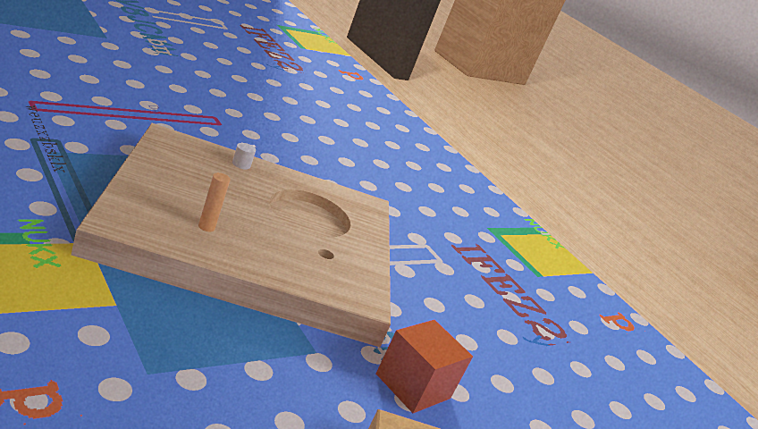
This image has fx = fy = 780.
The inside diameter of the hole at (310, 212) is 4 cm.
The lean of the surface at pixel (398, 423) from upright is 90°.
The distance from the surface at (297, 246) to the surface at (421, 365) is 9 cm.
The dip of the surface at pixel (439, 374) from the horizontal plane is 90°.
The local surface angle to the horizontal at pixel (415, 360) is 90°.
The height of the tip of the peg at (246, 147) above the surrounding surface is 1 cm.
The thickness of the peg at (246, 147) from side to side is 1 cm.
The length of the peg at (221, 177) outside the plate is 3 cm.
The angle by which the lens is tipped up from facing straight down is 64°.
